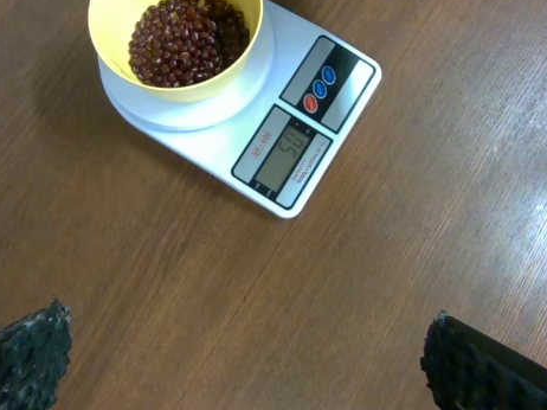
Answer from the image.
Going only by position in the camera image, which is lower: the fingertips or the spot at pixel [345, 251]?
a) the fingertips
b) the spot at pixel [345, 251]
a
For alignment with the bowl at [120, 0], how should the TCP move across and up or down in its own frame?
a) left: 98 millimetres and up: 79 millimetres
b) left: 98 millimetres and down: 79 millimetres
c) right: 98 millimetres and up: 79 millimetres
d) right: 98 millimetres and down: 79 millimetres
a
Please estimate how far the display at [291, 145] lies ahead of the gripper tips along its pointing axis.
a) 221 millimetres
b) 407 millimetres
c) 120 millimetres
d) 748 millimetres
a
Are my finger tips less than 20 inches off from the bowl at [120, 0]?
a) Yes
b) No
a
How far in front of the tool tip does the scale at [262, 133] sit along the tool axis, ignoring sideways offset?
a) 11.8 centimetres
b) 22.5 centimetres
b
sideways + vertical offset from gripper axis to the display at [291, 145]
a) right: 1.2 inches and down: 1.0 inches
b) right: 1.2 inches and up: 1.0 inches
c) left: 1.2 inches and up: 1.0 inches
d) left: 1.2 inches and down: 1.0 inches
a
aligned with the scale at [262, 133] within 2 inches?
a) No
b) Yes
b
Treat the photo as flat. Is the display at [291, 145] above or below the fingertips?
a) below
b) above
b
